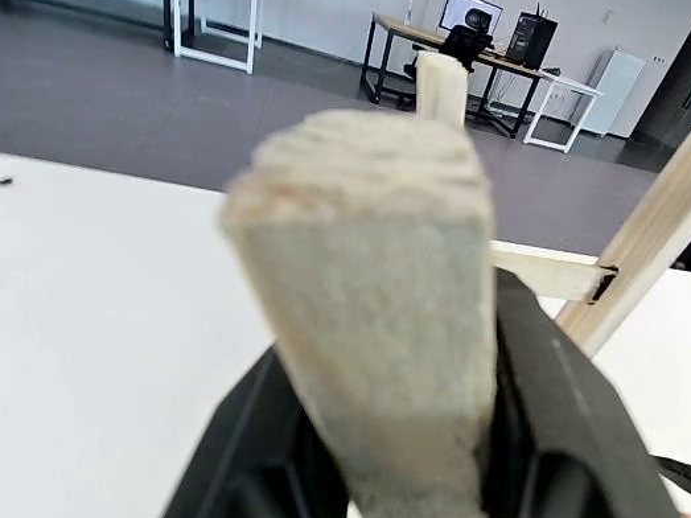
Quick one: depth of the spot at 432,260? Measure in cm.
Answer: Roughly 5.1 cm.
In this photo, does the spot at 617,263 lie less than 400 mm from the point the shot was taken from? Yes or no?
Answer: Yes.
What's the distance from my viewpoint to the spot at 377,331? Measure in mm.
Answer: Roughly 53 mm.
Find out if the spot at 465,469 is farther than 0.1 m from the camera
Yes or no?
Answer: No.
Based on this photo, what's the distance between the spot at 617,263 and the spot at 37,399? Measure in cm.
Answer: Roughly 33.5 cm.
